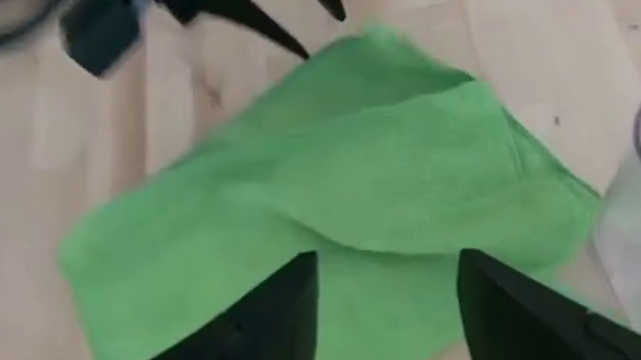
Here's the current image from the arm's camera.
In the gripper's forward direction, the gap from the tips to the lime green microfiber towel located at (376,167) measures 201 mm.
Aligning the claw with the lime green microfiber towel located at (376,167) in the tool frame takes 12 mm to the right and 42 mm down.
